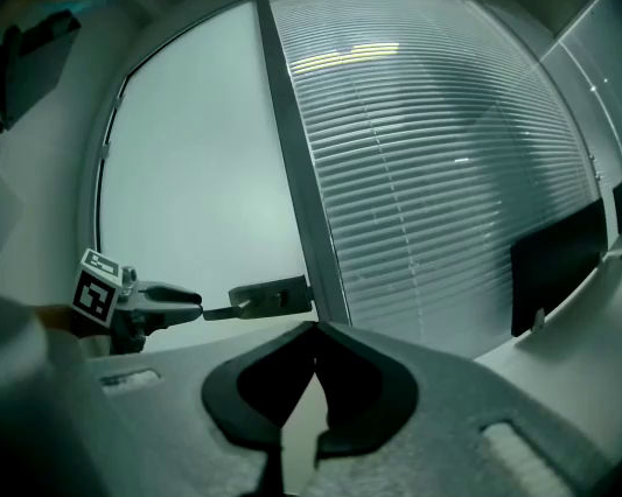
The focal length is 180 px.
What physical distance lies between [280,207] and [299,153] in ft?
0.40

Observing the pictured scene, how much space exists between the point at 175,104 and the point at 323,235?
2.231 feet

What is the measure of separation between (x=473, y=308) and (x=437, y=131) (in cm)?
42.4

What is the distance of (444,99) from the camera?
0.943 feet

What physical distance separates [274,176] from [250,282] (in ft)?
0.80

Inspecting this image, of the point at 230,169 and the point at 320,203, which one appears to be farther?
the point at 230,169

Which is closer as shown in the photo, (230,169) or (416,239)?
(416,239)

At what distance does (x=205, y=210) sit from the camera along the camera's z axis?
0.39 meters

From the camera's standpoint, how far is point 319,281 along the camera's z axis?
1.108 feet

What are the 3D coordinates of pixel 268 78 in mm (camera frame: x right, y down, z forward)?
(-115, -434, 329)

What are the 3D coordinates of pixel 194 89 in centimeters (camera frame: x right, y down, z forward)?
(-40.1, -51.9, 38.9)

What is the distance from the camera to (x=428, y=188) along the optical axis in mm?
314

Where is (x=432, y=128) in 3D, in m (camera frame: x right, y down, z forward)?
(0.283, -0.274, 0.301)

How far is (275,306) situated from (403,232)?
297 mm

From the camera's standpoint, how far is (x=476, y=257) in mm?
304

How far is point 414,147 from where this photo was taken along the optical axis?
31.2 cm

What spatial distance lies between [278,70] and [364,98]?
0.803 feet

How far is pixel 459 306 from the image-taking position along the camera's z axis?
314 millimetres

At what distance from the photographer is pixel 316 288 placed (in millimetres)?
339

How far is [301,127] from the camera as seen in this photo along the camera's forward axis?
32.8 cm
